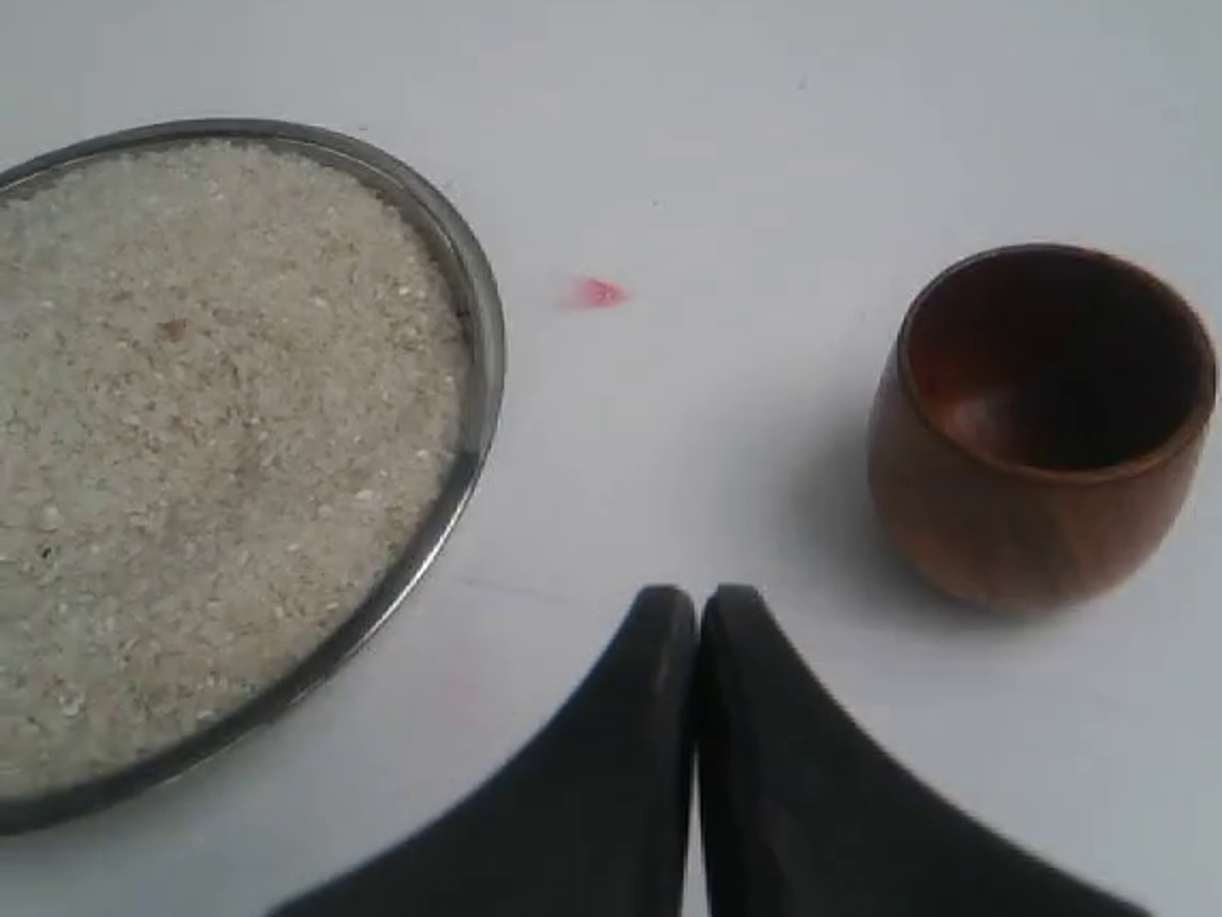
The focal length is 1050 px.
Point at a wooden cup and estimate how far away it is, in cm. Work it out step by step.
Pixel: (1047, 400)
Opposite edges: (978, 604), (1095, 251)
Apparent span = √((1095 - 978)² + (604 - 251)²) = 372 px
Actual span ≈ 8.7 cm
Depth = focal length × actual span / apparent span = 1050 × 8.7 / 372 = 24.6 cm
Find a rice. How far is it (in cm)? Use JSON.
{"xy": [236, 349], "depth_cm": 32.1}
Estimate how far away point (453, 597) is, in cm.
29.6
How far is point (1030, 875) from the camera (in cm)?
6.3
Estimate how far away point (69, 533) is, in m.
0.28
